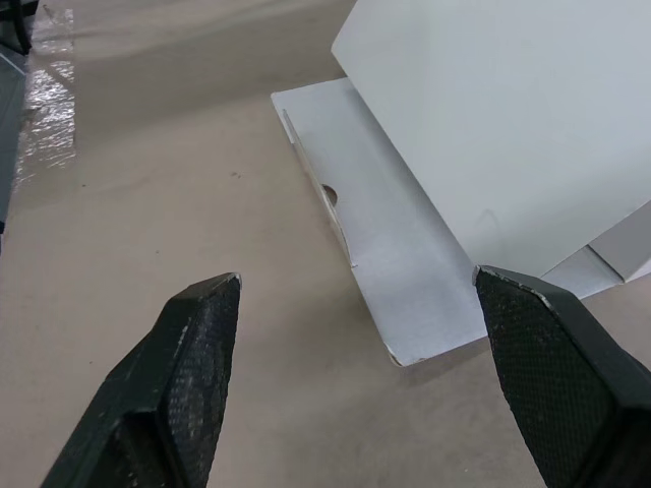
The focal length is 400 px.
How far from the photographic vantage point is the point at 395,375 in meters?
0.127

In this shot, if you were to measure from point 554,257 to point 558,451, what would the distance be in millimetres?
63

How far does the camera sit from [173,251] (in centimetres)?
15.9

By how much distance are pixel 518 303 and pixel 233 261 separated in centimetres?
10.5

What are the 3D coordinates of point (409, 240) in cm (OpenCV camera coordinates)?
(3.1, -0.1, 15.3)

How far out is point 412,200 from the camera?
16.3cm

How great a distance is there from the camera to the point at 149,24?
0.849ft

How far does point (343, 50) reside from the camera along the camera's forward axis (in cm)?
19.6

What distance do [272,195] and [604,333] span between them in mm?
131

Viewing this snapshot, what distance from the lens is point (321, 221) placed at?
0.162 m

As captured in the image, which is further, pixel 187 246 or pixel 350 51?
pixel 350 51

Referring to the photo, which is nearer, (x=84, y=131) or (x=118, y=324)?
(x=118, y=324)

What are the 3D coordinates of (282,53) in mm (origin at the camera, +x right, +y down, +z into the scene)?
(-26, -109, 228)

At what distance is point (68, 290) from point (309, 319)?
0.314 feet

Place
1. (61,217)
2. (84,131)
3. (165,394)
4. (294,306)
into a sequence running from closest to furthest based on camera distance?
1. (165,394)
2. (294,306)
3. (61,217)
4. (84,131)

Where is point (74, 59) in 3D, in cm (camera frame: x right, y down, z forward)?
(-15.6, -11.3, 24.4)

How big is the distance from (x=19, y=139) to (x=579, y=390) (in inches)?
10.19

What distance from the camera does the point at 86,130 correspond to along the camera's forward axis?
0.206 meters

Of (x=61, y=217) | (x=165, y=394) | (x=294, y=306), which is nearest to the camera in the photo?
(x=165, y=394)

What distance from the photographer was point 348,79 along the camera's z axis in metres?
0.210

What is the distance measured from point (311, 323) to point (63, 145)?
0.533 feet

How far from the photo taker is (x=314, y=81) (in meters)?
0.211
